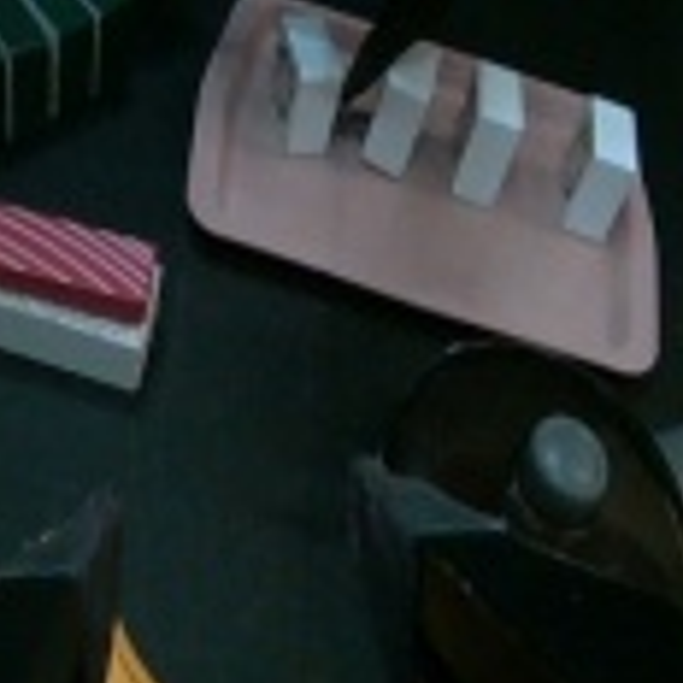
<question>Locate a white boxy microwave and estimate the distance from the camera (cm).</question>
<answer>Can't see any white boxy microwave.</answer>
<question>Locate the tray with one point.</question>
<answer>(x=526, y=256)</answer>
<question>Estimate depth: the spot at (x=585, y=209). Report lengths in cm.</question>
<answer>54.4 centimetres.</answer>
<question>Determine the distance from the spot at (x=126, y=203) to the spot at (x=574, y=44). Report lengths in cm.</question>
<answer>34.7 centimetres.</answer>
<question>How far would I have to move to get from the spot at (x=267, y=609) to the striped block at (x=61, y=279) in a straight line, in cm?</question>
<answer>13.1 centimetres.</answer>
